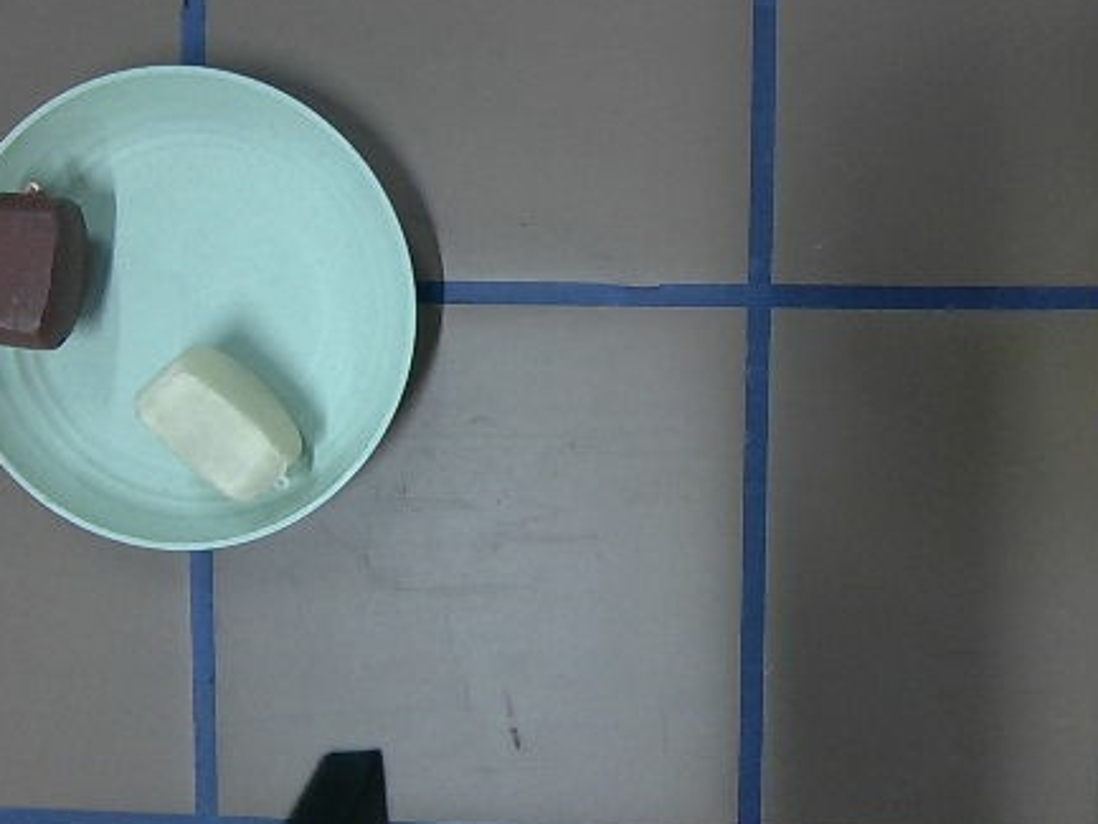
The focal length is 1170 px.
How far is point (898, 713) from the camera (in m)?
0.503
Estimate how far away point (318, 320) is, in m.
0.501
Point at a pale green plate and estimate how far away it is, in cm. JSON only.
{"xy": [247, 237], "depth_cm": 50.1}
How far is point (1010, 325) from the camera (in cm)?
49.1
